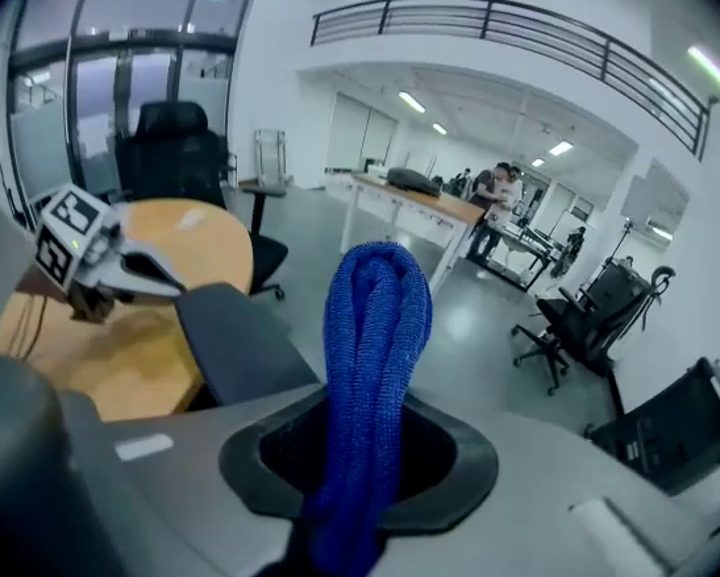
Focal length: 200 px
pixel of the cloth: <370, 353>
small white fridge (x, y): no small white fridge in view
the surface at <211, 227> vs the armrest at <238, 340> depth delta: 28.1 centimeters
